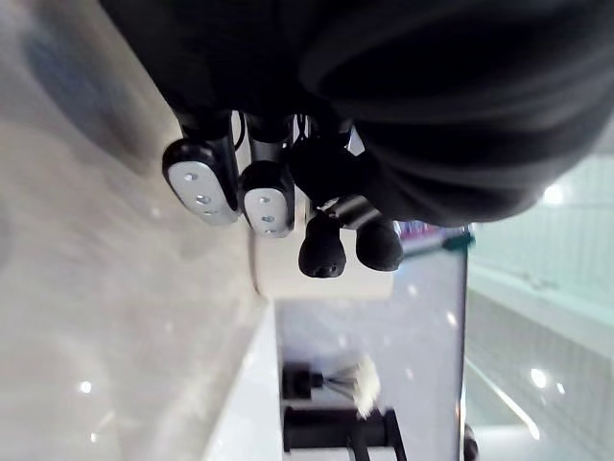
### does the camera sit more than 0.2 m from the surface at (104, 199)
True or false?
False

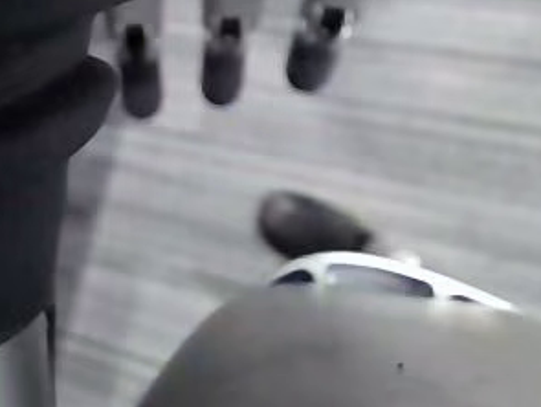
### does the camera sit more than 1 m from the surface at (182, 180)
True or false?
False

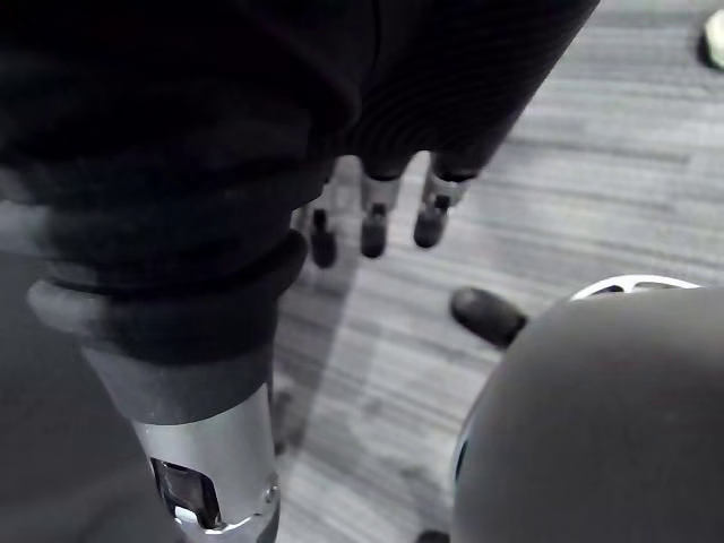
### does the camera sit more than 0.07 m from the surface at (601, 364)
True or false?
True

